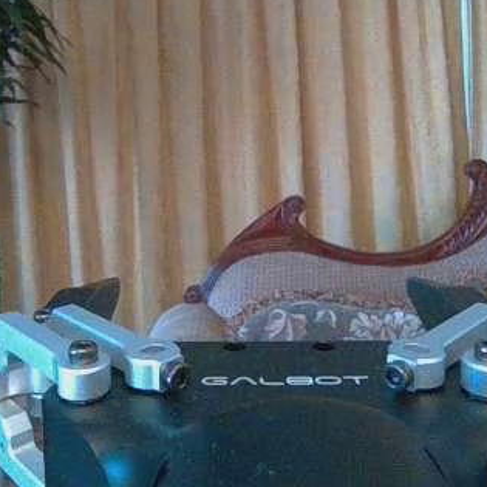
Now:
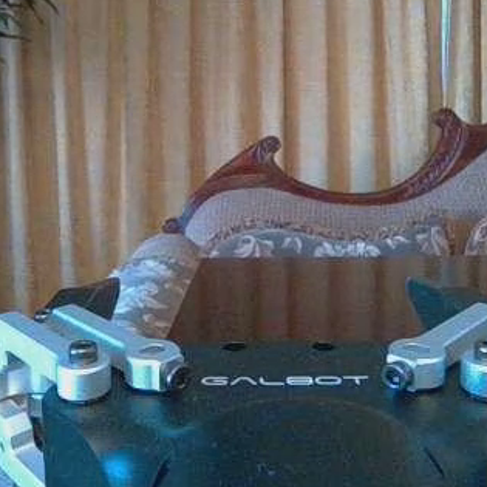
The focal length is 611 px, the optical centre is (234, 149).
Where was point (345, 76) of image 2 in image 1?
[365, 123]
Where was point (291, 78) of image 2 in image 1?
[309, 126]
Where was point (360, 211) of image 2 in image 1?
[393, 272]
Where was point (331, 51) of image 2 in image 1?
[350, 98]
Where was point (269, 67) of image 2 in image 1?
[286, 116]
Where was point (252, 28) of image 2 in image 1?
[267, 77]
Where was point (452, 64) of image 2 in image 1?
[476, 106]
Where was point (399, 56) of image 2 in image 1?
[421, 100]
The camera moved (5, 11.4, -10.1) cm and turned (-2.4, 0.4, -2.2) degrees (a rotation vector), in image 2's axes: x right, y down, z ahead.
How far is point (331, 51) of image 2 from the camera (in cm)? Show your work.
Match in image 1: (350, 98)
Lens distortion: small
Corrected for the turn = (350, 98) rotated by (2.4, -0.4, 2.2) degrees = (348, 77)
Disparity in y = 77 - 51 = 26 px
Pixels from centre = 77 - 149 = -72 px
Depth = (focal length * move down - pixels from centre * move ahead) / disparity = (611 * 11.4 - (-72) * (-10.1)) / 26 = (6965.4 - 727.2) / 26 = 6238.2 / 26 = 239.9 cm
